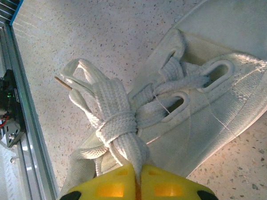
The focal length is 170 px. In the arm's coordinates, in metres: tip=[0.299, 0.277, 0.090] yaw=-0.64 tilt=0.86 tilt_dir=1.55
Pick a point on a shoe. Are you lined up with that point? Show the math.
Shoe: at (228, 93)
Going straight down, the gripper lands at: (187, 160)
Gap right in the picture ≈ 0.044 m
Gap up in the picture ≈ 0.044 m
Picture right, in the arm's axes = (cos(yaw), sin(yaw)) = (cos(-0.64), sin(-0.64)) = (0.802, -0.597)
Picture up, in the arm's axes = (-sin(yaw), cos(yaw)) = (0.597, 0.802)
Move = gap right · picture right + gap up · picture up = 0.044 · (0.802, -0.597) + 0.044 · (0.597, 0.802) = (0.062, 0.009) m
New position = tip + move = (0.299, 0.277) + (0.062, 0.009) = (0.361, 0.286) m
Distance to move = √(0.062² + 0.009²) = 0.063 m
Lined up (within 0.02 m)? 0.063 ≥ 0.02, so no
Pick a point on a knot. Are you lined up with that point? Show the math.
Knot: at (118, 124)
Going straight down, the gripper lands at: (187, 160)
Gap right in the picture ≈ -0.008 m
Gap up in the picture ≈ 0.026 m
Picture right, in the arm's axes = (cos(yaw), sin(yaw)) = (cos(-0.64), sin(-0.64)) = (0.802, -0.597)
Picture up, in the arm's axes = (-sin(yaw), cos(yaw)) = (0.597, 0.802)
Move = gap right · picture right + gap up · picture up = -0.008 · (0.802, -0.597) + 0.026 · (0.597, 0.802) = (0.009, 0.026) m
New position = tip + move = (0.299, 0.277) + (0.009, 0.026) = (0.308, 0.303) m
Distance to move = √(0.009² + 0.026²) = 0.028 m
Lined up (within 0.02 m)? 0.028 ≥ 0.02, so no
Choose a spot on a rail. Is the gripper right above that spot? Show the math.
Rail: at (29, 106)
Going straight down, the gripper lands at: (187, 160)
Gap right in the picture ≈ -0.328 m
Gap up in the picture ≈ 0.095 m
Picture right, in the arm's axes = (cos(yaw), sin(yaw)) = (cos(-0.64), sin(-0.64)) = (0.802, -0.597)
Picture up, in the arm's axes = (-sin(yaw), cos(yaw)) = (0.597, 0.802)
Move = gap right · picture right + gap up · picture up = -0.328 · (0.802, -0.597) + 0.095 · (0.597, 0.802) = (-0.206, 0.272) m
New position = tip + move = (0.299, 0.277) + (-0.206, 0.272) = (0.093, 0.549) m
Distance to move = √((-0.206)² + 0.272²) = 0.341 m
Lined up (within 0.02 m)? 0.341 ≥ 0.02, so no
